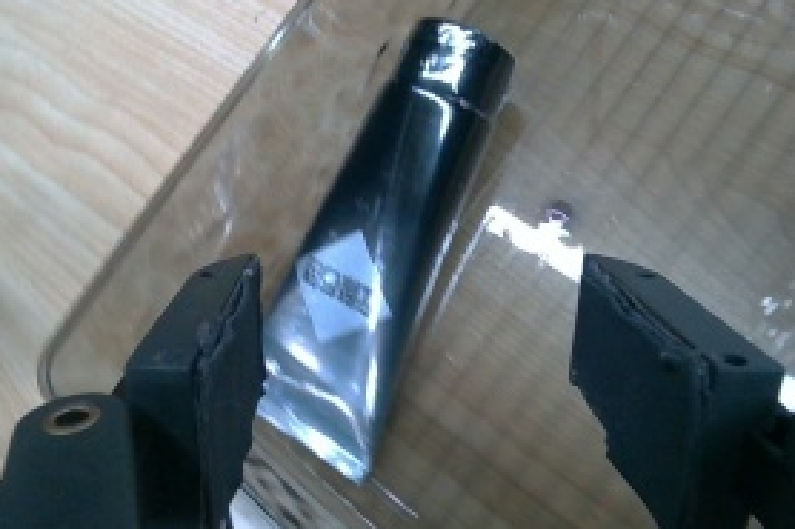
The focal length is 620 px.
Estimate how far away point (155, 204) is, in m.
0.170
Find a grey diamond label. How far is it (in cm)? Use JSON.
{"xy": [338, 273], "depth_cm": 19.9}
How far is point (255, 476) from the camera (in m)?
0.221
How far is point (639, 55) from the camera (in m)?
0.211
